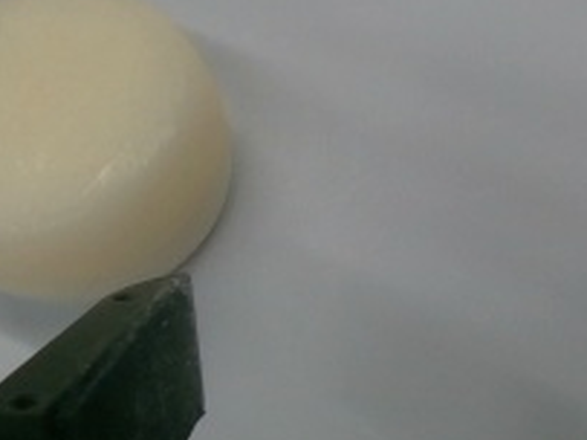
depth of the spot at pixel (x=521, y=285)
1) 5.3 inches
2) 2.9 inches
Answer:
1) 5.3 inches
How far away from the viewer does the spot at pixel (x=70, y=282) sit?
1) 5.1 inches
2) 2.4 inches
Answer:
1) 5.1 inches
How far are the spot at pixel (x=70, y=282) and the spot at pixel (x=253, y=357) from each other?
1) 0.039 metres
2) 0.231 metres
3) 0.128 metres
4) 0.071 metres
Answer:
1) 0.039 metres
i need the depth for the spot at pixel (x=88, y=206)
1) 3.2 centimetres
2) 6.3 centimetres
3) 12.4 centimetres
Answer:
3) 12.4 centimetres
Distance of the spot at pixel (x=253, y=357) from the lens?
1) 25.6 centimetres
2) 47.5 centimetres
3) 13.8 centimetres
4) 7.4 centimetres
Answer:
3) 13.8 centimetres
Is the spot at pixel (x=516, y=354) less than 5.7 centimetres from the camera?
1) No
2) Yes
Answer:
1) No
